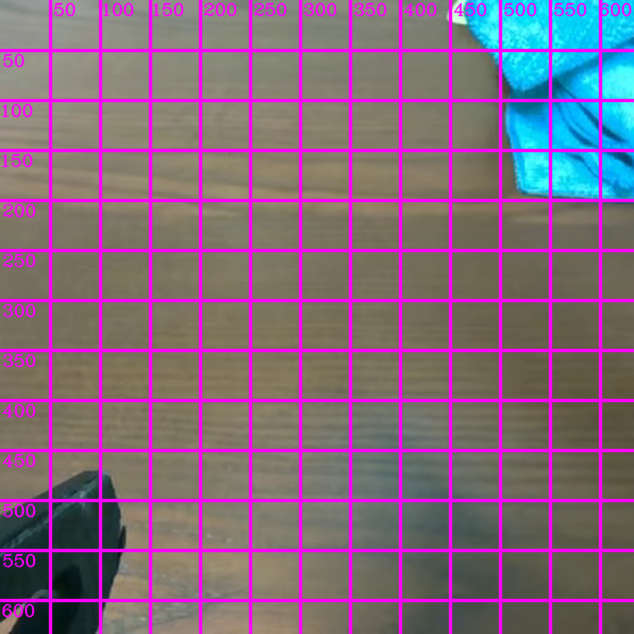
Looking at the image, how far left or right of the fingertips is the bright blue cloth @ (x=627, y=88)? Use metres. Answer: right by 0.12 meters
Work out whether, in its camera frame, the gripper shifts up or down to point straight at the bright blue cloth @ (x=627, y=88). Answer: up
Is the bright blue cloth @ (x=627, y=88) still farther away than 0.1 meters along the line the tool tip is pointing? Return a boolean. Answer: true
